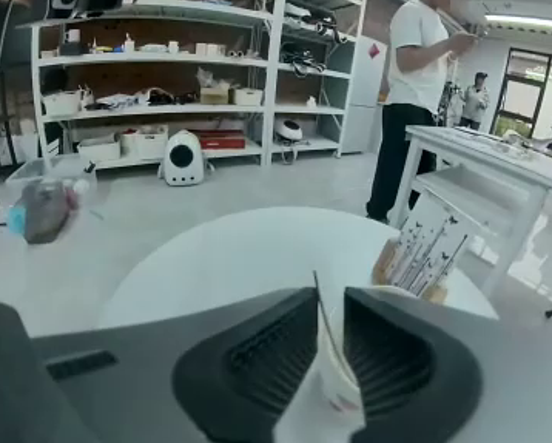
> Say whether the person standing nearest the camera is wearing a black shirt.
No, it's white.
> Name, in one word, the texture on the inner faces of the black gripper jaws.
Ridged
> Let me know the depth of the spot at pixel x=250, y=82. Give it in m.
about 2.30 meters
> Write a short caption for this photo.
Gripper over a round white table in a workshop
